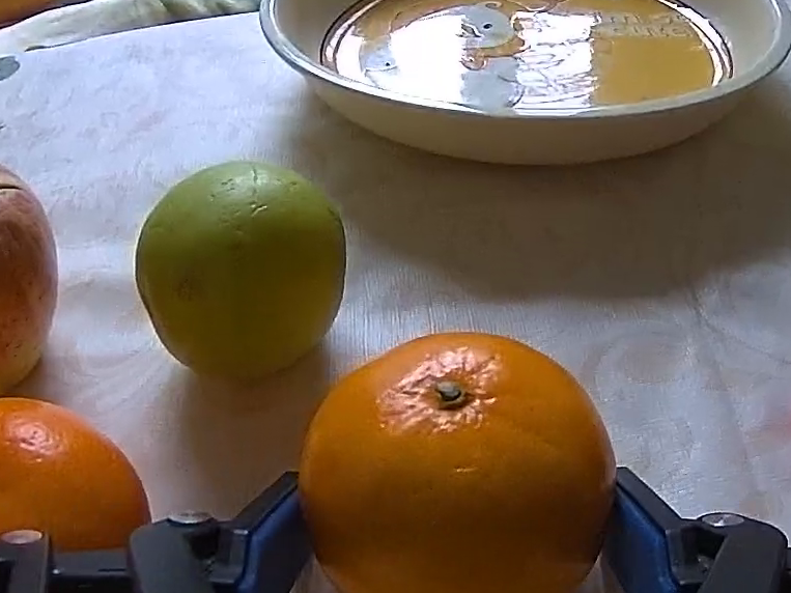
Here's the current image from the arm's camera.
Would the centre of the photo get closer to the green fruit near <239, 267> if the green fruit near <239, 267> were nudged slightly leftward? no
In a left-right flipped copy of this picture, which side would the green fruit near <239, 267> be on relative to the large orange near <457, 480>, right or left? right
